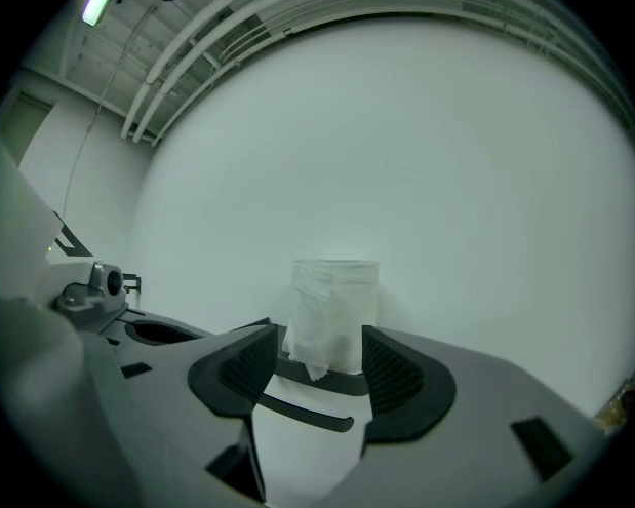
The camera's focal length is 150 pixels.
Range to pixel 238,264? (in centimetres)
It's about 27.9 cm away.
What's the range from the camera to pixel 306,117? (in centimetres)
It's 27.1 cm away.
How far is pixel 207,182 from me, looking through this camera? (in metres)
It's roughly 0.366 m from the lens.
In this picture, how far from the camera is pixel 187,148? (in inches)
19.7 in.
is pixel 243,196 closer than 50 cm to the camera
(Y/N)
Y
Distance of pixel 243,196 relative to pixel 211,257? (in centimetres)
They're about 15.6 cm apart.
